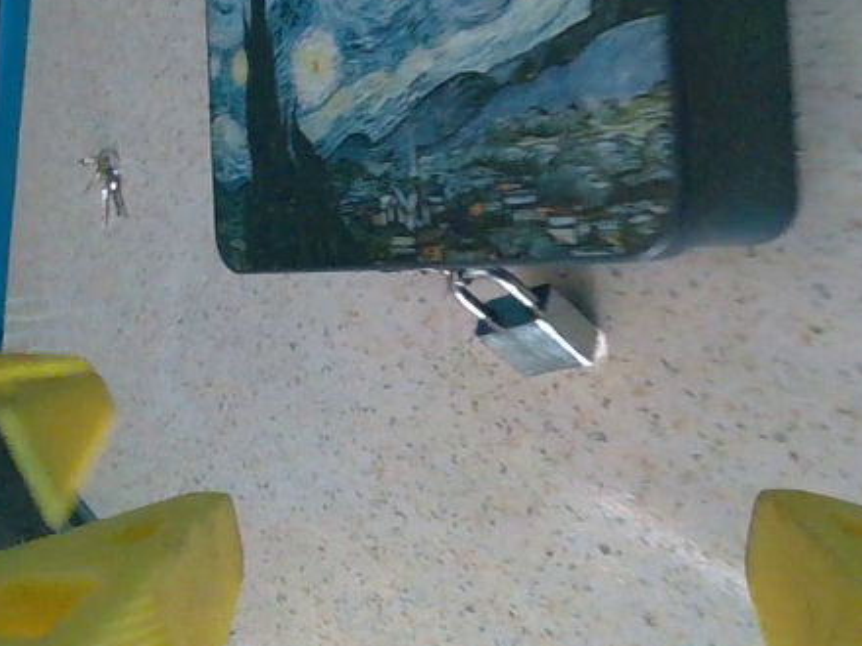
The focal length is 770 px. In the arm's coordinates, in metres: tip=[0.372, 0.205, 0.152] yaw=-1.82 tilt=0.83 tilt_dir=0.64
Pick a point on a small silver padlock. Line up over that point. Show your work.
Small silver padlock: at (531, 325)
Spot straight below the gripper: (838, 385)
Error right in the image: about -0.080 m
Error up in the image: about 0.014 m
Image right, in the arm's axes = (cos(yaw), sin(yaw)) = (cos(-1.82), sin(-1.82)) = (-0.247, -0.969)
Image up, in the arm's axes = (-sin(yaw), cos(yaw)) = (0.969, -0.247)
Move = error right * image right + error up * image up = -0.080 * (-0.247, -0.969) + 0.014 * (0.969, -0.247) = (0.033, 0.074) m
Goal = tip + move = (0.372, 0.205) + (0.033, 0.074) = (0.405, 0.279) m
Distance to move = sqrt(0.033^2 + 0.074^2) = 0.081 m
Lined up before the move (within 0.02 m)? 0.081 >= 0.02, so no
